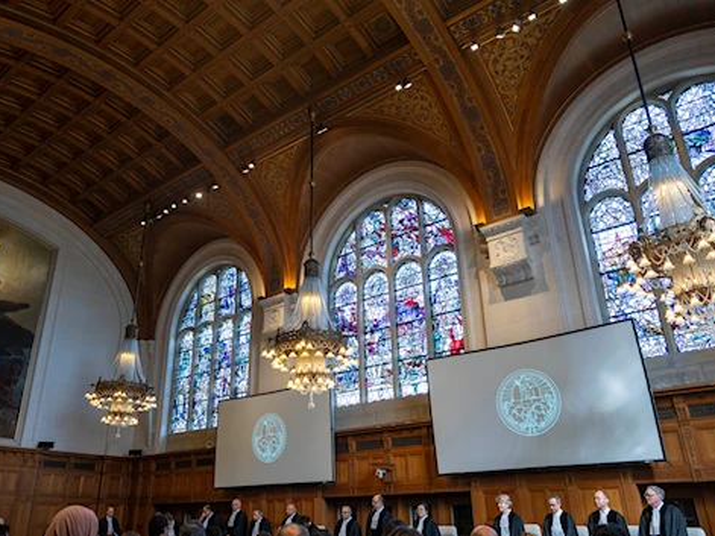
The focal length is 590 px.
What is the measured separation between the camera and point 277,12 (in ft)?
31.5

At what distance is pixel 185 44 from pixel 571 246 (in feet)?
24.7

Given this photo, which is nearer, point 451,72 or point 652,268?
point 652,268

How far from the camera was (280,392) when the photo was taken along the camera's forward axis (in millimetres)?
11765

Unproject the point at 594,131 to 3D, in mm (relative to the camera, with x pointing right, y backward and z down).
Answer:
(3950, -10099, -2289)

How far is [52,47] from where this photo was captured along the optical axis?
32.6 feet

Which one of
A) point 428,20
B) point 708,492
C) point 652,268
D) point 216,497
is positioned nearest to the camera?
point 652,268

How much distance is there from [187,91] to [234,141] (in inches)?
53.8

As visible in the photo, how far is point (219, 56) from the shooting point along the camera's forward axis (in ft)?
34.4

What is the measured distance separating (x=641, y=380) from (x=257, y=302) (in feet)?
27.3

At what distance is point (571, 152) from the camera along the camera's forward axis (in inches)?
400

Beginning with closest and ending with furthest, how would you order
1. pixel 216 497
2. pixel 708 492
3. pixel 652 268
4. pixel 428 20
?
pixel 652 268, pixel 708 492, pixel 428 20, pixel 216 497

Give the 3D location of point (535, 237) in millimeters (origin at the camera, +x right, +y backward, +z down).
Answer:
(2923, -9905, -502)

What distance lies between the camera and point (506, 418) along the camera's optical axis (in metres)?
8.98

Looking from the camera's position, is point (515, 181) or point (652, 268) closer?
point (652, 268)

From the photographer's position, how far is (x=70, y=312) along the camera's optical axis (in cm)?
1431

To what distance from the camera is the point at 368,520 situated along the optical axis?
9.58 metres

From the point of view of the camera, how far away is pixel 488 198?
10.4 meters

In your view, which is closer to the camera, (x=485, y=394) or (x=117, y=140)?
(x=485, y=394)

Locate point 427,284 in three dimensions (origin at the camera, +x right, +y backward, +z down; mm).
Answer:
(1308, -11191, 316)

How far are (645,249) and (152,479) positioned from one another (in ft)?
39.8

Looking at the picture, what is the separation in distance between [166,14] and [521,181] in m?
6.62

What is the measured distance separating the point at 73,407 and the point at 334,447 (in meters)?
7.13
